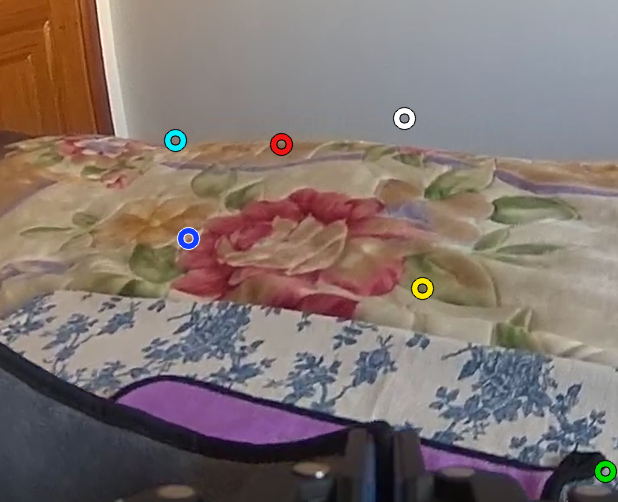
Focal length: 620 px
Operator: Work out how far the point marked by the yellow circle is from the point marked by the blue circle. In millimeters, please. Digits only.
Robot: 291
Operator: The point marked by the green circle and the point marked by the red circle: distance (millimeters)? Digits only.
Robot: 725
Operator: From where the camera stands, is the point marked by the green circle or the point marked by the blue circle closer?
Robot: point marked by the green circle
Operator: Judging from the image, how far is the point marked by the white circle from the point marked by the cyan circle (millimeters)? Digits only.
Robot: 781
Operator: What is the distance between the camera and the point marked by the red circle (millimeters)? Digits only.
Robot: 930
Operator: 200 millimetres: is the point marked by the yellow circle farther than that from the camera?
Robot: Yes.
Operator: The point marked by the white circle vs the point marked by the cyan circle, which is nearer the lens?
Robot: point marked by the white circle
